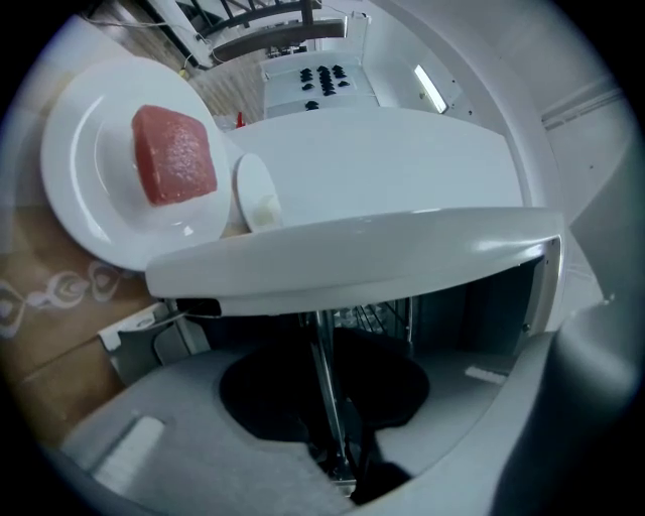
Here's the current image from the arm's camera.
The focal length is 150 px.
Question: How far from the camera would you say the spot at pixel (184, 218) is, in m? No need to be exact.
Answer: Roughly 0.08 m.

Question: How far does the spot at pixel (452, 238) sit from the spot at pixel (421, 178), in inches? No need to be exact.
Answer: Roughly 26 in.

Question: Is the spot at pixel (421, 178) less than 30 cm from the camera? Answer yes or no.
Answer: No.

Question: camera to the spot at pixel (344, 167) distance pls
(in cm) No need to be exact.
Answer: Roughly 51 cm.

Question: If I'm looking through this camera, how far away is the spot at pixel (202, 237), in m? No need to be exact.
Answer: Roughly 0.10 m.

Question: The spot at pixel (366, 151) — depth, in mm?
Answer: Roughly 505 mm.

